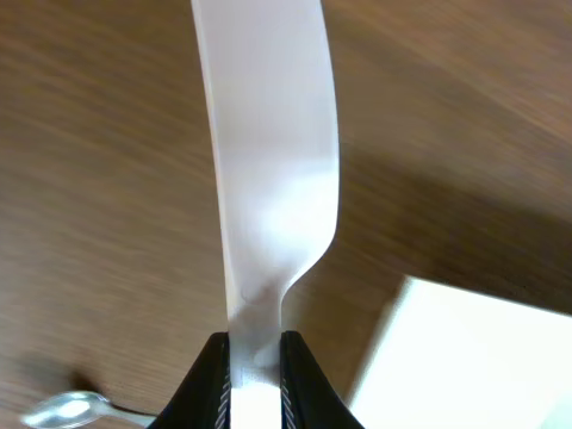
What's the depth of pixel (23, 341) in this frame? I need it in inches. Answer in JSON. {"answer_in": 7.9}
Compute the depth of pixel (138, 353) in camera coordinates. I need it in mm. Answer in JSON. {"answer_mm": 213}
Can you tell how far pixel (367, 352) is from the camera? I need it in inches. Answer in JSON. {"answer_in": 9.3}
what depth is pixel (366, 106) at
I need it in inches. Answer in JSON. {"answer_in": 7.6}
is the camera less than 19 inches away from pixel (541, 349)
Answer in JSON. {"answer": true}
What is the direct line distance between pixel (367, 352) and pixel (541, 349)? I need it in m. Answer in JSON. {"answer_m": 0.113}
